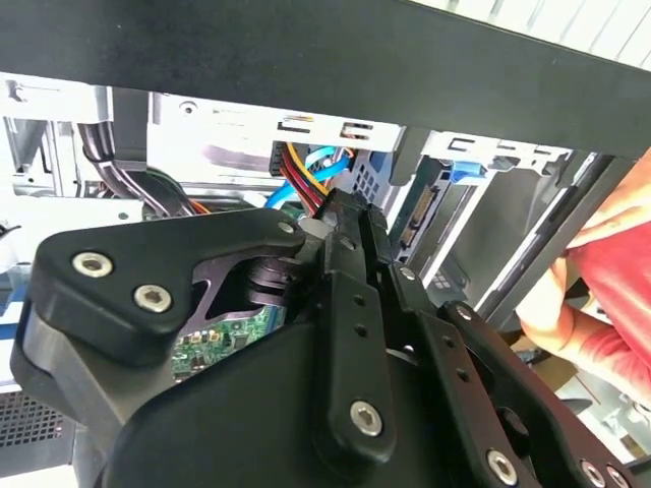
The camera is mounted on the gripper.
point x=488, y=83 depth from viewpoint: 13.7 cm.
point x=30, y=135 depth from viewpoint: 12.5 cm.
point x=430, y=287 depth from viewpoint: 28.7 cm.
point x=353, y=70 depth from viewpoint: 11.9 cm.
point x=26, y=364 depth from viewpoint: 7.6 cm.
